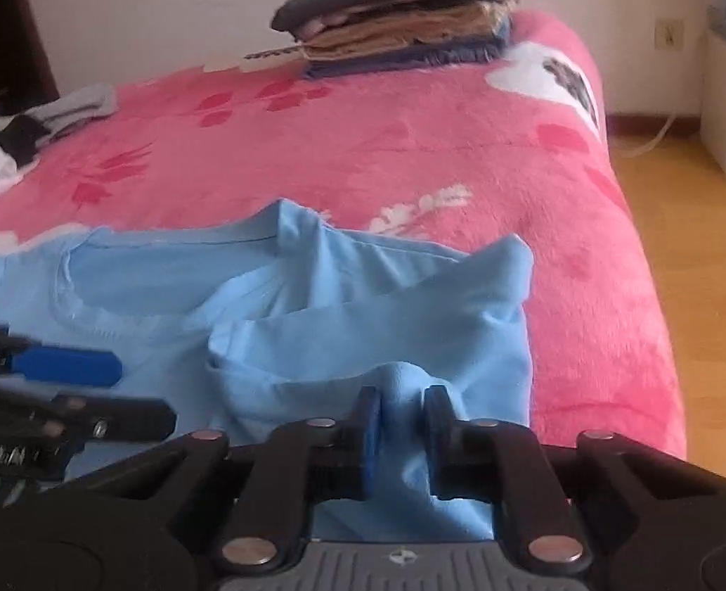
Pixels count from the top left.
Of the point at <718, 188> and the point at <651, 324>, the shallower in depth is the point at <651, 324>.
Of the point at <519, 133> and the point at <492, 350>, the one nearer the lens is the point at <492, 350>.
Of the two, the point at <702, 26> and the point at <22, 200>, the one nearest the camera is the point at <22, 200>.
